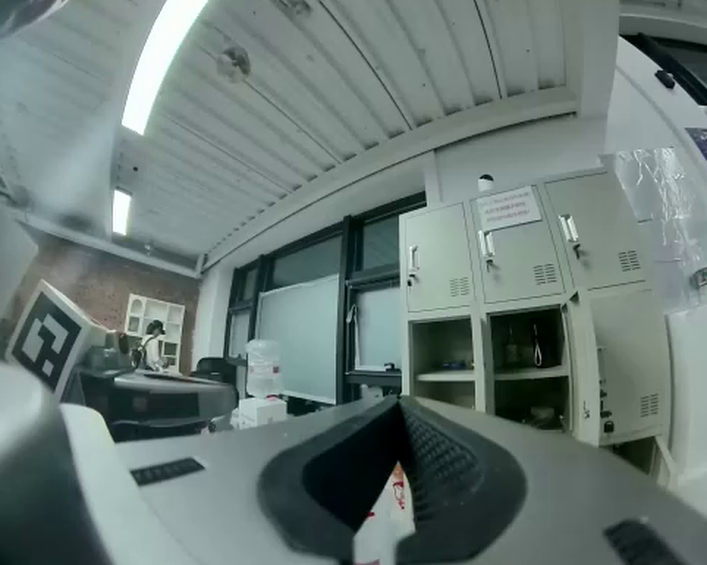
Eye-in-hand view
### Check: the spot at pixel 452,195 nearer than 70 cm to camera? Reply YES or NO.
NO

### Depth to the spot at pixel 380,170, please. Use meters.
1.796

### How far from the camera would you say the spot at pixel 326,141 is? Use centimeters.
178.1

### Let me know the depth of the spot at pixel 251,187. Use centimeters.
238.5

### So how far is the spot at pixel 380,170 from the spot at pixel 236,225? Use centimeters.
239.6

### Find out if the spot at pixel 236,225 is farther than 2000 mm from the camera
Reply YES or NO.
YES

